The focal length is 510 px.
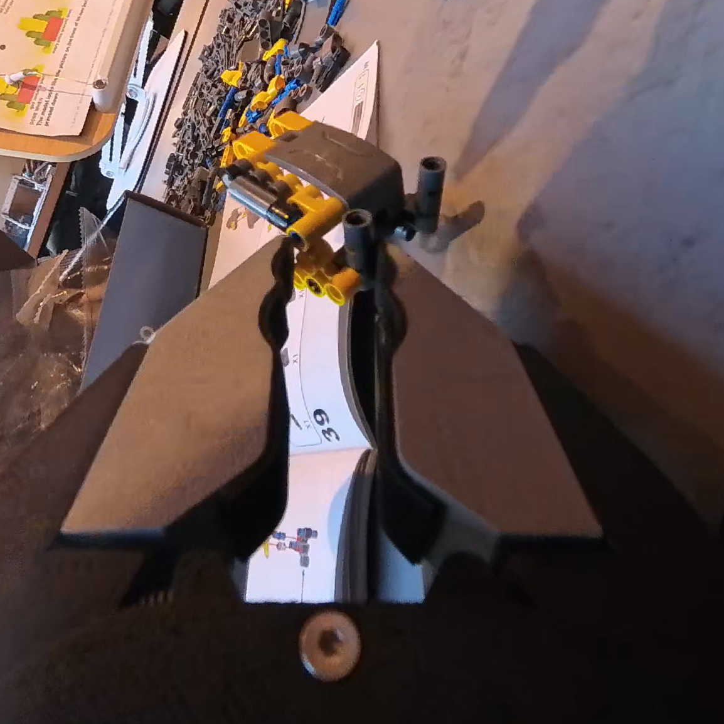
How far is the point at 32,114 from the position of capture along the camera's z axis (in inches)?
17.34

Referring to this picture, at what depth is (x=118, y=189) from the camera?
0.633 meters

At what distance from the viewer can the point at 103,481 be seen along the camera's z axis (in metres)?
0.071

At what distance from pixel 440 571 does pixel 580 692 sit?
0.017 m

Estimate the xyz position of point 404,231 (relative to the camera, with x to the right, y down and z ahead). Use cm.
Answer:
(1.3, -4.1, 15.0)

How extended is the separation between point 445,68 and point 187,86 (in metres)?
0.429

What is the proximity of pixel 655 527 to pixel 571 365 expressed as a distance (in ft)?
0.183

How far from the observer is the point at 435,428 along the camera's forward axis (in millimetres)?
81

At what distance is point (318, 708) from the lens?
5.1cm

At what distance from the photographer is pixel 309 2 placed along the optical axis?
10.77 inches

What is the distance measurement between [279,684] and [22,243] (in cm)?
185.0

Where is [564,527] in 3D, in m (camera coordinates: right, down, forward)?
(0.025, 0.020, 0.070)

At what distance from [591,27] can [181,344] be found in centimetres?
13.8

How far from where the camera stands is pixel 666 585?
2.55 inches

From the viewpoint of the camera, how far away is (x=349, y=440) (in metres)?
0.163

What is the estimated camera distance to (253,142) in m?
0.145

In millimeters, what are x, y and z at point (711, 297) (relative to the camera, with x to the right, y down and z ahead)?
(68, -14, 101)
